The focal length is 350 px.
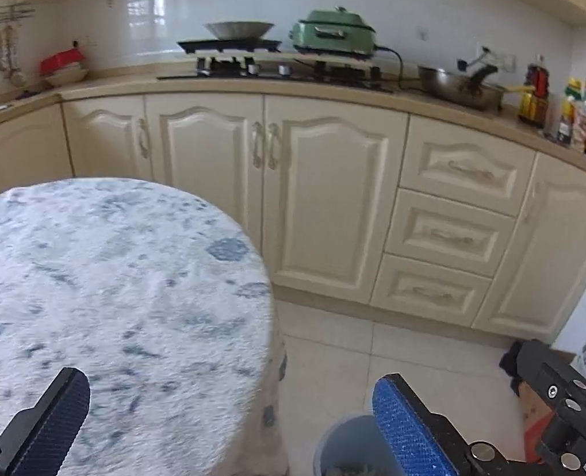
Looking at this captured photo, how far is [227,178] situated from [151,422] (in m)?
0.996

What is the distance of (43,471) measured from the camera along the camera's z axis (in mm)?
59

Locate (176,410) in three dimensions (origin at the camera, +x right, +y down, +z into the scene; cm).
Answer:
(-6.9, 10.6, 19.2)

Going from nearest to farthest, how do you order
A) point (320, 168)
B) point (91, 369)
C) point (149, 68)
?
point (91, 369), point (320, 168), point (149, 68)

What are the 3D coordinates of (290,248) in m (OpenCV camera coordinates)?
(-0.009, 0.036, 1.204)

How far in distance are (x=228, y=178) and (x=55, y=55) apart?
4.060ft

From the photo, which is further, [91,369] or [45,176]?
[45,176]

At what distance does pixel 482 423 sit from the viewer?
913 millimetres

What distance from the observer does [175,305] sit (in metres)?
0.273

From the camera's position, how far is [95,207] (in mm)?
413

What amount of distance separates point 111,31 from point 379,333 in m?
1.877

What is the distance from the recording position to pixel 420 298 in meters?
1.174

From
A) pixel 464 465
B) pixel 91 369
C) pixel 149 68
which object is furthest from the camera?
pixel 149 68

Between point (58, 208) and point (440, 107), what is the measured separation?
0.905 m

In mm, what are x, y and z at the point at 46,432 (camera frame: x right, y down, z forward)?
(-61, 49, 65)

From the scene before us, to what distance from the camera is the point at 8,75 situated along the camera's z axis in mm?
1218

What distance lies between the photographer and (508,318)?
112.0 cm

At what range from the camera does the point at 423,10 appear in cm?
116.5

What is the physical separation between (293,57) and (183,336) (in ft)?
3.262

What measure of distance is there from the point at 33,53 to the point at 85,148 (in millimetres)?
856

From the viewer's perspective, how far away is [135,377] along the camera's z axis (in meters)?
0.208

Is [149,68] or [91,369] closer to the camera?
[91,369]
